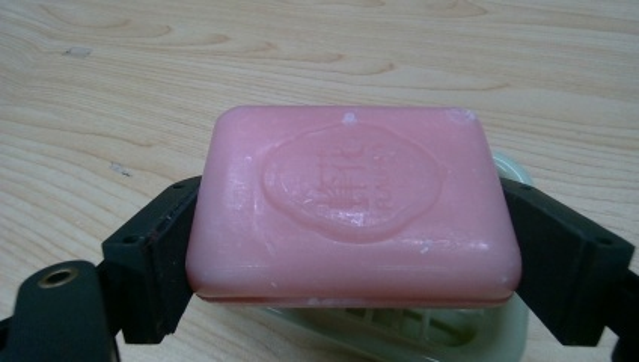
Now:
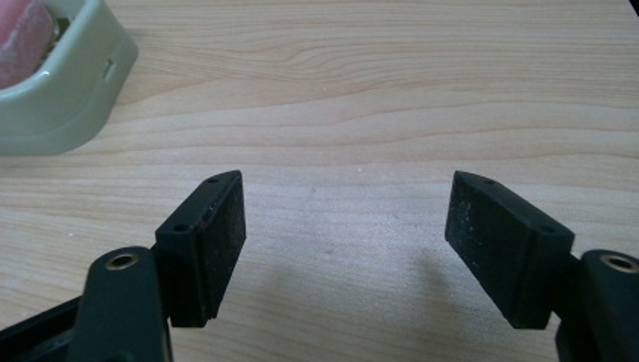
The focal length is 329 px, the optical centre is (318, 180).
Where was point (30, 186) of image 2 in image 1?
out of view
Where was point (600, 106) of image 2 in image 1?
out of view
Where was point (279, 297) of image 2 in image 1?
out of view
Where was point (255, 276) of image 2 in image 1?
out of view
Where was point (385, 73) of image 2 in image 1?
out of view
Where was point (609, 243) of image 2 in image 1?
out of view
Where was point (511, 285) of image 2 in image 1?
on the gripper
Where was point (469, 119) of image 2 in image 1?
out of view
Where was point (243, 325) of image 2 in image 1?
out of view
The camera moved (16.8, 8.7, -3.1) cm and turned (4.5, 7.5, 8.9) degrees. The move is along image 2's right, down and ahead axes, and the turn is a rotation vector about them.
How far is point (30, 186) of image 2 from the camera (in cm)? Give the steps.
In image 1: out of view, so can't triangulate
Depth by eye ≈ 14.4 cm
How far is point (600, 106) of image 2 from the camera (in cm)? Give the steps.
In image 1: out of view, so can't triangulate
Depth by eye ≈ 14.4 cm
